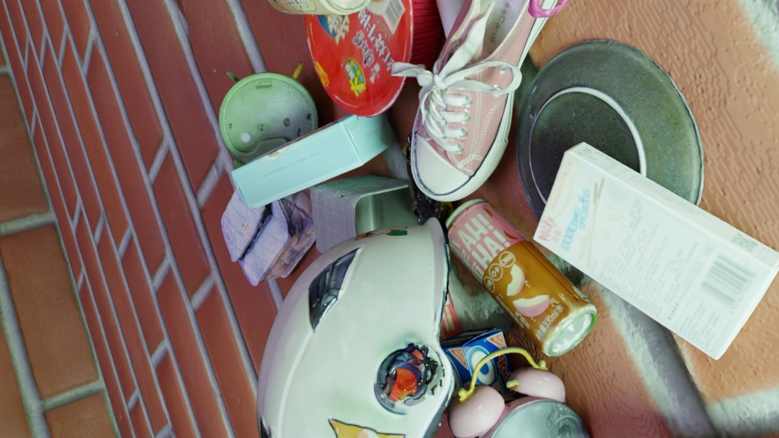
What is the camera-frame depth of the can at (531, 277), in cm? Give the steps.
Edges: (451, 213), (580, 343)
Real size across the line of sight ≈ 15.7 cm
Size in the image = √((580 − 451)² + (343 − 213)²) = 183 px
Focal length ≈ 740 px
Distance = focal length × real size / size in the image = 740 × 15.7 / 183 = 63.5 cm
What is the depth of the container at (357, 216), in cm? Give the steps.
Edges: (313, 221), (411, 191)
Real size across the line of sight ≈ 10.9 cm
Size in the image = √((411 − 313)² + (221 − 191)²) = 102 px
Distance = focal length × real size / size in the image = 740 × 10.9 / 102 = 79.1 cm
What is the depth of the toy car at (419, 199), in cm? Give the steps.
Edges: (406, 137), (450, 215)
Real size across the line of sight ≈ 8.8 cm
Size in the image = √((450 − 406)² + (215 − 137)²) = 90 px
Distance = focal length × real size / size in the image = 740 × 8.8 / 90 = 72.4 cm
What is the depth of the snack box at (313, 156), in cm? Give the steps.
Edges: (238, 192), (389, 125)
Real size across the line of sight ≈ 17.9 cm
Size in the image = √((389 − 238)² + (192 − 125)²) = 165 px
Distance = focal length × real size / size in the image = 740 × 17.9 / 165 = 80.3 cm
